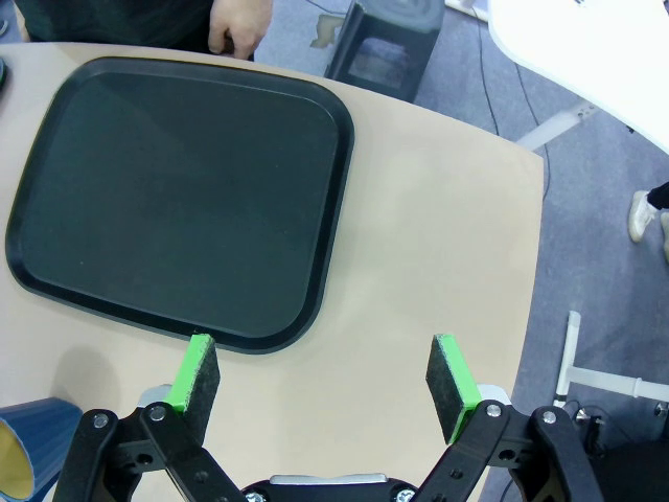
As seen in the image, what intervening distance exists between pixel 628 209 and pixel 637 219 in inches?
3.18

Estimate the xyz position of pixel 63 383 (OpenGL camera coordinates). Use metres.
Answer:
(-0.279, -0.127, -0.299)

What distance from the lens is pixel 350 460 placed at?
334mm

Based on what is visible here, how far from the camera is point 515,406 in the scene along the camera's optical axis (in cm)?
124.5

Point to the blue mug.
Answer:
(31, 453)

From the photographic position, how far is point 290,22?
1289 mm

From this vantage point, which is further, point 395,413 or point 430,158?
point 430,158

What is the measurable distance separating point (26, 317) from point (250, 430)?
0.27 m

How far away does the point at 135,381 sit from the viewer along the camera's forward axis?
0.31 meters

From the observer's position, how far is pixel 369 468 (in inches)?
13.23

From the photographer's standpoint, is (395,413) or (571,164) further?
(571,164)

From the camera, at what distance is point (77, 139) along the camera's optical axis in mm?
324

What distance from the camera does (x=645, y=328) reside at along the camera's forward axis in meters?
1.38

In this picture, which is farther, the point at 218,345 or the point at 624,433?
the point at 624,433

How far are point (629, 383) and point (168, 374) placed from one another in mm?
1337

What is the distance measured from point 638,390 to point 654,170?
1346mm

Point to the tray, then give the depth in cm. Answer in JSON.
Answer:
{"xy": [177, 199], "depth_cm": 33.4}

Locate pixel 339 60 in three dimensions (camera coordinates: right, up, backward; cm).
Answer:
(1.1, 63.6, -109.3)

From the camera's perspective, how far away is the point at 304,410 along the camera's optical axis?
334mm
